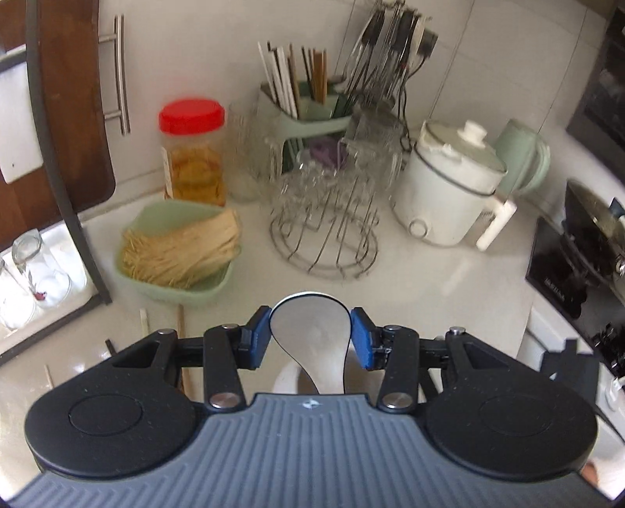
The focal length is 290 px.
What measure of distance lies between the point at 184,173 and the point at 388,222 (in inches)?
14.42

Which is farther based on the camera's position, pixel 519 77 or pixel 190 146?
pixel 519 77

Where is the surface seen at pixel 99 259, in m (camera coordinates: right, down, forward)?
(-0.302, 0.020, 0.336)

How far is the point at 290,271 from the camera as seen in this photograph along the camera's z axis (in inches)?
15.96

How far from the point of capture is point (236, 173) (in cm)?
45.7

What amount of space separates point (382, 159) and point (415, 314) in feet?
0.81

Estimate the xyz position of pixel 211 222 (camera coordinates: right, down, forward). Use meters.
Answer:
(-0.111, -0.025, 0.312)

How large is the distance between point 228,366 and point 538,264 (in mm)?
760

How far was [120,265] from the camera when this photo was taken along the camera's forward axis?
10.74 inches

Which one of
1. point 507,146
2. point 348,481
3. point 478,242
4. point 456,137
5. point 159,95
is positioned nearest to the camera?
point 348,481

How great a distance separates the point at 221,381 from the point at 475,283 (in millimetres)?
523

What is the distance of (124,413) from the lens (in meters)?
0.05

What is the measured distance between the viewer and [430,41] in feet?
2.21

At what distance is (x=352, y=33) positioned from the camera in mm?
502

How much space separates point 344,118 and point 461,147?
0.21 metres

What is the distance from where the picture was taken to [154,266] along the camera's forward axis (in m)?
0.29

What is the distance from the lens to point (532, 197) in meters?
0.85

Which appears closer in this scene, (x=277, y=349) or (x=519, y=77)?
(x=277, y=349)

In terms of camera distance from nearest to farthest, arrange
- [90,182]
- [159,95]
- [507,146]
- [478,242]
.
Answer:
[90,182], [159,95], [478,242], [507,146]

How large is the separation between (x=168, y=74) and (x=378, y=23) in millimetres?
402

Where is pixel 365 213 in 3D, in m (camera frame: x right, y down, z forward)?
(0.100, -0.059, 0.537)

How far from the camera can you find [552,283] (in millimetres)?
516

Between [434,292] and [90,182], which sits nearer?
[90,182]
